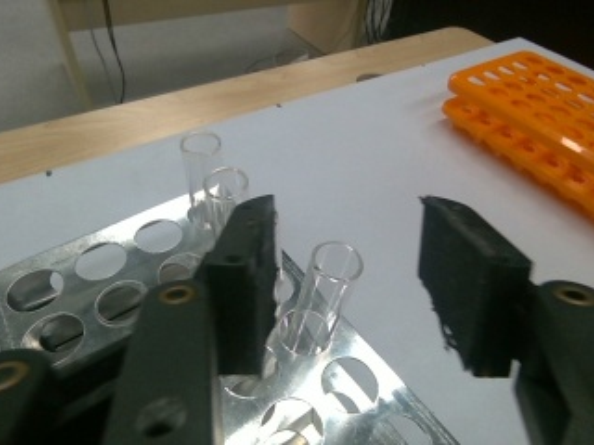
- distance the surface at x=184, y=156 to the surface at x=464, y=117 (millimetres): 285
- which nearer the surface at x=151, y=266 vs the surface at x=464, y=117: surface at x=151, y=266
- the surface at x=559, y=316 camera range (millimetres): 63
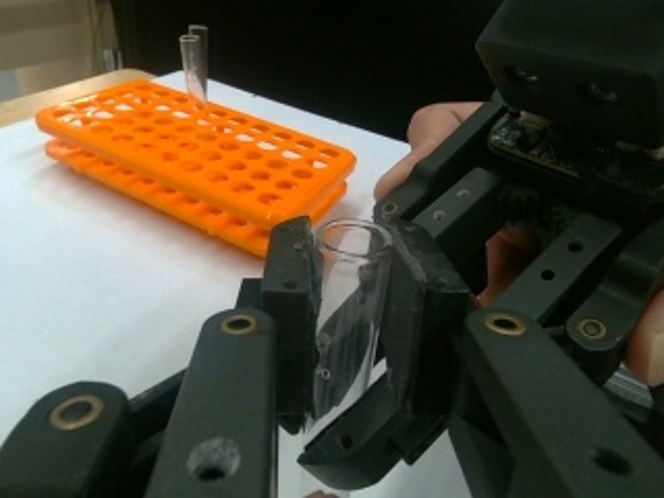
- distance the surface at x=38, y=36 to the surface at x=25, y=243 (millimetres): 1576
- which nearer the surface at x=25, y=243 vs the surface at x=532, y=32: surface at x=532, y=32
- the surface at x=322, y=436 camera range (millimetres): 96
